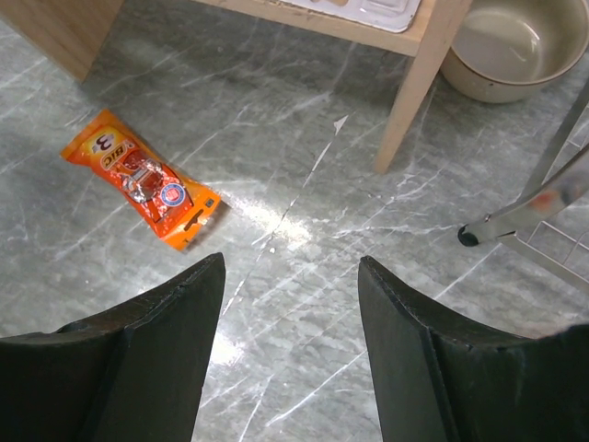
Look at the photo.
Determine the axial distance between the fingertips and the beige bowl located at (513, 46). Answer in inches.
13.3

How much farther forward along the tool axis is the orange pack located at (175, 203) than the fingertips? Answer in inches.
7.0

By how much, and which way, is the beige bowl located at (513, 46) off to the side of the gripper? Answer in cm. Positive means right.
24.7

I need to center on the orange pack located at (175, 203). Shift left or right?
left

